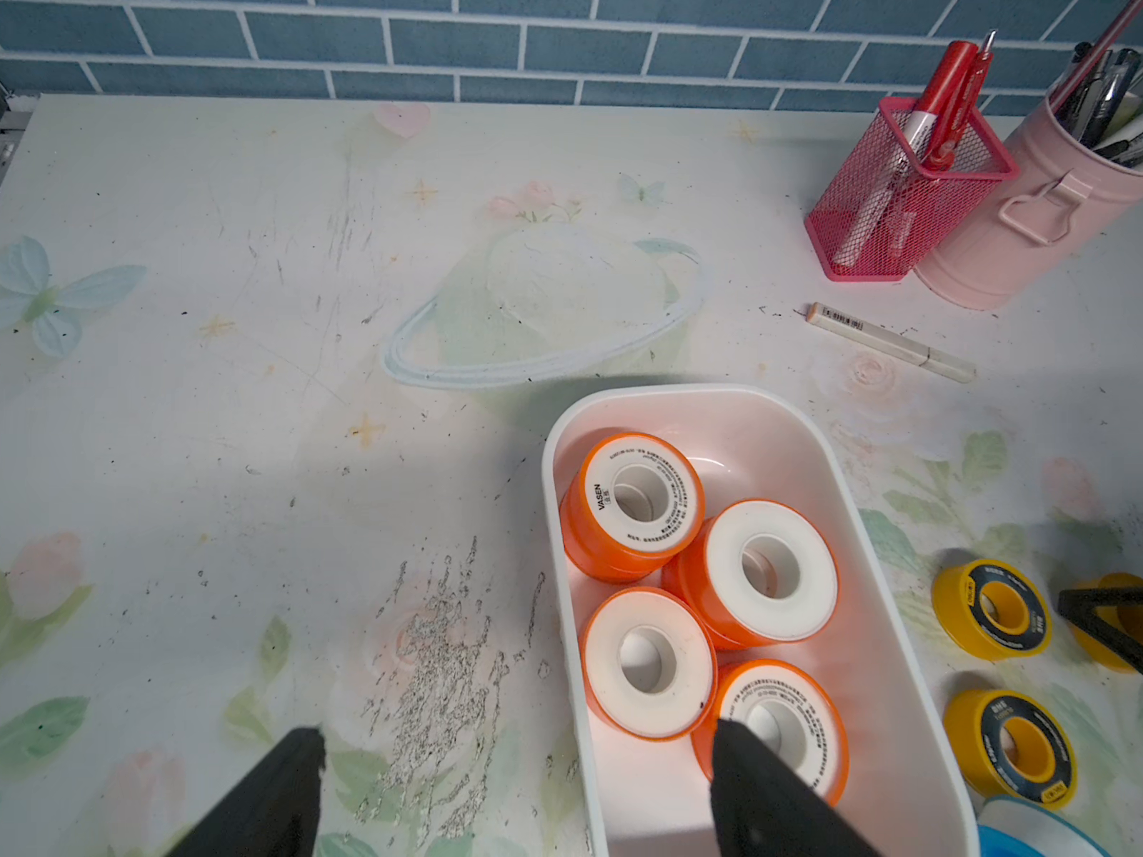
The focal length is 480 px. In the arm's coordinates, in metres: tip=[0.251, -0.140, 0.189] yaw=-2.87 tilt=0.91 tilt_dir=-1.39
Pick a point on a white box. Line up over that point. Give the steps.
White box: at (832, 478)
Where the gripper would land: (478, 707)
Offset right in the image: about 0.189 m
Offset up in the image: about 0.105 m
Image right, in the arm's axes = (cos(yaw), sin(yaw)) = (cos(-2.87), sin(-2.87)) = (-0.963, -0.268)
Image up, in the arm's axes = (-sin(yaw), cos(yaw)) = (0.268, -0.963)
Move = offset right * image right + offset up * image up = 0.189 * (-0.963, -0.268) + 0.105 * (0.268, -0.963) = (-0.154, -0.152) m
Target = tip + move = (0.251, -0.140) + (-0.154, -0.152) = (0.097, -0.292) m
Length of the move = sqrt((-0.154)^2 + (-0.152)^2) = 0.216 m
Lined up already (within 0.02 m)? 0.216 >= 0.02, so no
